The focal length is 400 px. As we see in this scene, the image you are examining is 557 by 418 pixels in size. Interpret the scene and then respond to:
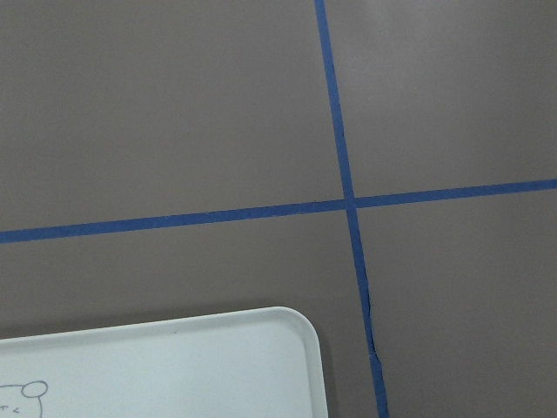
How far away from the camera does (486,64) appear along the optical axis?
425 mm

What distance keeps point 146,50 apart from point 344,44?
19.2 centimetres

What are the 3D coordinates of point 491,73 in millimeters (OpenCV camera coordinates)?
(223, -145, 424)

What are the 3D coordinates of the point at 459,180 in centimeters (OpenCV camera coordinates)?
(17.8, -3.0, 39.8)

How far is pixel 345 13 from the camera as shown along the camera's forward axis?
41.3 cm

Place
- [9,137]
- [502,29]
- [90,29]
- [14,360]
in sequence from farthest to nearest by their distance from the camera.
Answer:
[502,29] > [90,29] > [9,137] > [14,360]

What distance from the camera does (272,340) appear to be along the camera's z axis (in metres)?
0.347

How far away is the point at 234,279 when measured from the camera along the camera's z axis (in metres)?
0.353

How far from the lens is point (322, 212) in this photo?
374mm

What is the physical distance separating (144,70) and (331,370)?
12.51 inches

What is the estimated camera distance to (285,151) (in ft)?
1.244

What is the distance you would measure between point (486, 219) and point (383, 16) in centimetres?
23.2

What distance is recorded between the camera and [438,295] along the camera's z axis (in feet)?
1.230

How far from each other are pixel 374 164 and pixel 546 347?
0.780ft

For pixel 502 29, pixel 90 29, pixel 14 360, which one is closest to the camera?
pixel 14 360

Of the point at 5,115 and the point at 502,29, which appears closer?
the point at 5,115

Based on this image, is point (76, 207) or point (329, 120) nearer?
point (76, 207)

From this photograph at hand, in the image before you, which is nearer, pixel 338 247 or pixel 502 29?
pixel 338 247

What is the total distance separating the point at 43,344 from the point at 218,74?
27.6 cm

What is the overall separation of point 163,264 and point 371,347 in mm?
196

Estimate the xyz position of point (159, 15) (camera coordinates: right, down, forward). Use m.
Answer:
(-0.114, -0.187, 0.386)

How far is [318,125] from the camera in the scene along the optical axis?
0.388m

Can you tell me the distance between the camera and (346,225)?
0.375 m
